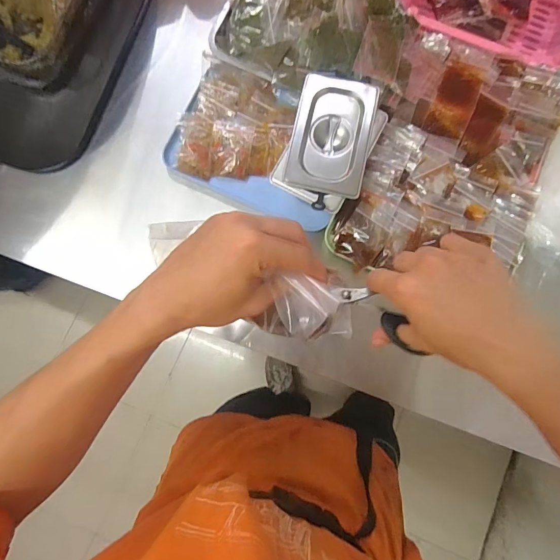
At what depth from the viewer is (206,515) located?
1.025 feet

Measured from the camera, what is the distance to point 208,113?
2.050ft

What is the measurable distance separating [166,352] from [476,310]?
123.0 cm

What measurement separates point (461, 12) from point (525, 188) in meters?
0.346

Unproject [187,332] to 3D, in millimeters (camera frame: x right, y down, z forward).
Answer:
(-320, 181, 1364)

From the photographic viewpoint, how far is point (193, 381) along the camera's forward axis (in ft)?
4.382

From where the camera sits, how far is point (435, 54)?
620mm

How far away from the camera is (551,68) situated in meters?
0.590

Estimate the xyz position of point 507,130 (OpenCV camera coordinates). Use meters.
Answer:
(0.381, -0.251, 0.608)

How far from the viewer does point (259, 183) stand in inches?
24.97

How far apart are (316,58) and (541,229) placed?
0.448 m

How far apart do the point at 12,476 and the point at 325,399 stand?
101.8 centimetres

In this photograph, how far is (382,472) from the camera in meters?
0.542

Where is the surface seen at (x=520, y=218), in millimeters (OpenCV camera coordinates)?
(380, -98, 581)

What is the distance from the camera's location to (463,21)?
0.646 meters

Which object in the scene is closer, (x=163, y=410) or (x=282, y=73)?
(x=282, y=73)

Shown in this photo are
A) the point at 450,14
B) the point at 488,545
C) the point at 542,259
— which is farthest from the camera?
the point at 488,545

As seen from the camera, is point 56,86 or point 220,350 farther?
point 220,350

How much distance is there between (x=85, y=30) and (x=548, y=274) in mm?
881

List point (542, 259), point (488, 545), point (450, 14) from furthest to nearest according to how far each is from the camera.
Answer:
point (488, 545)
point (450, 14)
point (542, 259)

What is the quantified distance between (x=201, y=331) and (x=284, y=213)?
82.4 cm

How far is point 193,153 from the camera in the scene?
2.043ft

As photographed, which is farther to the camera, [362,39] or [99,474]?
[99,474]
